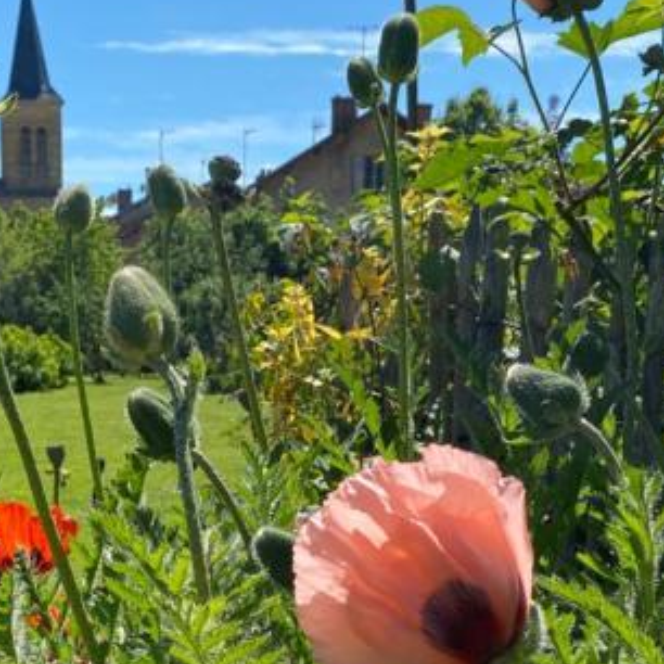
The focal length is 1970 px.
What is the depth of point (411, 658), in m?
0.780
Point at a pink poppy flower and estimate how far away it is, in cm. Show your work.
Pixel: (415, 571)
Endpoints: (317, 660), (515, 480)
Apparent size = sqrt((515 - 317)^2 + (660 - 480)^2) = 268 px
Real size: about 10.6 cm
Distance from the camera = focal length * real size / apparent size = 1970 * 10.6 / 268 = 77.9 cm
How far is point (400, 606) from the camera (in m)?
0.782
